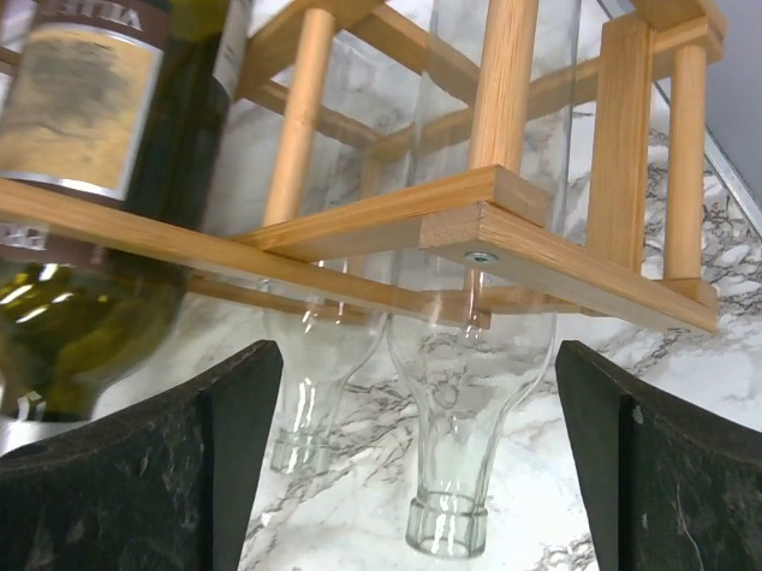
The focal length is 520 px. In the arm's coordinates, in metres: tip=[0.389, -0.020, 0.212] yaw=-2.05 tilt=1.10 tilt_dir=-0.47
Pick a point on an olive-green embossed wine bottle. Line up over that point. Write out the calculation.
Olive-green embossed wine bottle: at (126, 81)
Going straight down, the gripper lands at: (431, 366)
Gap right in the picture ≈ -0.105 m
Gap up in the picture ≈ 0.099 m
Picture right, in the arm's axes = (cos(yaw), sin(yaw)) = (cos(-2.05), sin(-2.05)) = (-0.461, -0.887)
Picture up, in the arm's axes = (-sin(yaw), cos(yaw)) = (0.887, -0.461)
Move = gap right × picture right + gap up × picture up = -0.105 × (-0.461, -0.887) + 0.099 × (0.887, -0.461) = (0.136, 0.047) m
Target = tip + move = (0.389, -0.020) + (0.136, 0.047) = (0.525, 0.027) m
Distance to move = √(0.136² + 0.047²) = 0.144 m
Lined up before moving (within 0.02 m)? 0.144 ≥ 0.02, so no
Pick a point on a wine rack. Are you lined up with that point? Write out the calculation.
Wine rack: at (472, 215)
Going straight down, the gripper lands at: (431, 366)
Gap right in the picture ≈ 0.014 m
Gap up in the picture ≈ 0.024 m
Picture right, in the arm's axes = (cos(yaw), sin(yaw)) = (cos(-2.05), sin(-2.05)) = (-0.461, -0.887)
Picture up, in the arm's axes = (-sin(yaw), cos(yaw)) = (0.887, -0.461)
Move = gap right × picture right + gap up × picture up = 0.014 × (-0.461, -0.887) + 0.024 × (0.887, -0.461) = (0.015, -0.023) m
Target = tip + move = (0.389, -0.020) + (0.015, -0.023) = (0.404, -0.043) m
Distance to move = √(0.015² + (-0.023)²) = 0.027 m
Lined up (within 0.02 m)? 0.027 ≥ 0.02, so no
